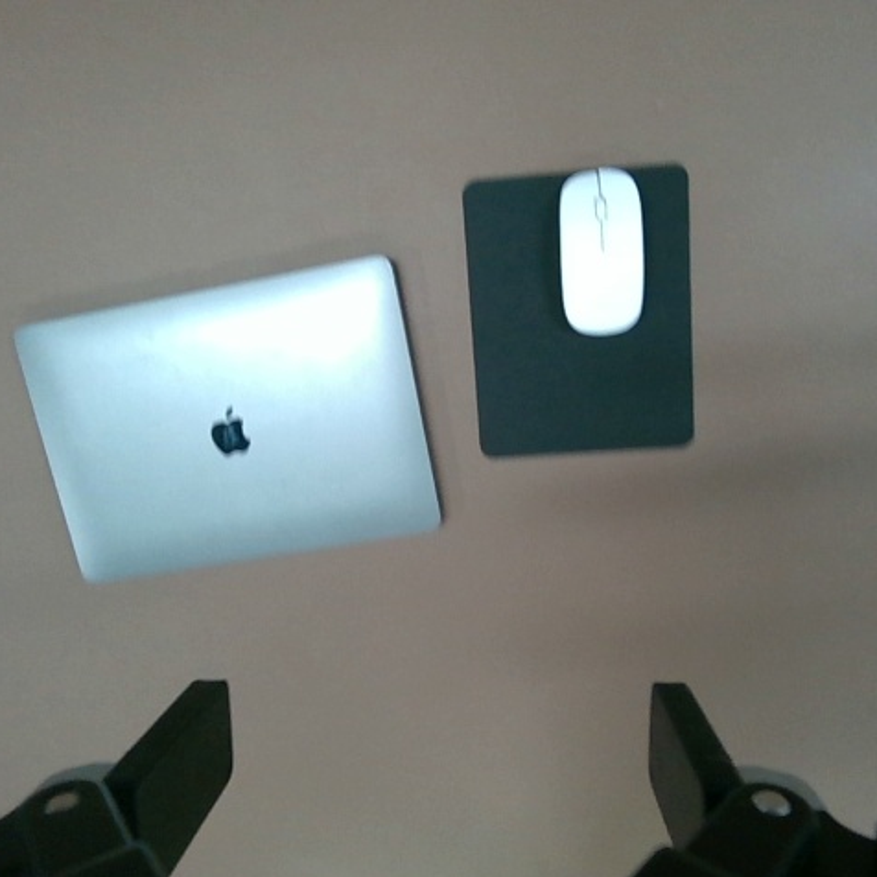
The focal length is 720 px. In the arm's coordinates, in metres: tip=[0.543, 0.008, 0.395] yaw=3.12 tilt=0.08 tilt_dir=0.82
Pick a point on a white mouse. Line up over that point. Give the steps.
White mouse: pixel (599, 198)
Going straight down, the gripper lands at: (499, 453)
Offset right in the image ≈ 0.075 m
Offset up in the image ≈ 0.187 m
Image right, in the arm's axes = (cos(yaw), sin(yaw)) = (cos(3.12), sin(3.12)) = (-1.000, 0.022)
Image up, in the arm's axes = (-sin(yaw), cos(yaw)) = (-0.022, -1.000)
Move = offset right × image right + offset up × image up = 0.075 × (-1.000, 0.022) + 0.187 × (-0.022, -1.000) = (-0.079, -0.185) m
Target = tip + move = (0.543, 0.008) + (-0.079, -0.185) = (0.464, -0.177) m
Length of the move = √((-0.079)² + (-0.185)²) = 0.201 m
Lined up before moving (within 0.02 m)? 0.201 ≥ 0.02, so no
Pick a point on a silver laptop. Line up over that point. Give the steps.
Silver laptop: pixel (234, 422)
Going straight down, the gripper lands at: (499, 453)
Offset right in the image ≈ -0.206 m
Offset up in the image ≈ 0.029 m
Image right, in the arm's axes = (cos(yaw), sin(yaw)) = (cos(3.12), sin(3.12)) = (-1.000, 0.022)
Image up, in the arm's axes = (-sin(yaw), cos(yaw)) = (-0.022, -1.000)
Move = offset right × image right + offset up × image up = -0.206 × (-1.000, 0.022) + 0.029 × (-0.022, -1.000) = (0.205, -0.034) m
Target = tip + move = (0.543, 0.008) + (0.205, -0.034) = (0.748, -0.026) m
Length of the move = √(0.205² + (-0.034)²) = 0.208 m
Lined up before moving (within 0.02 m)? 0.208 ≥ 0.02, so no
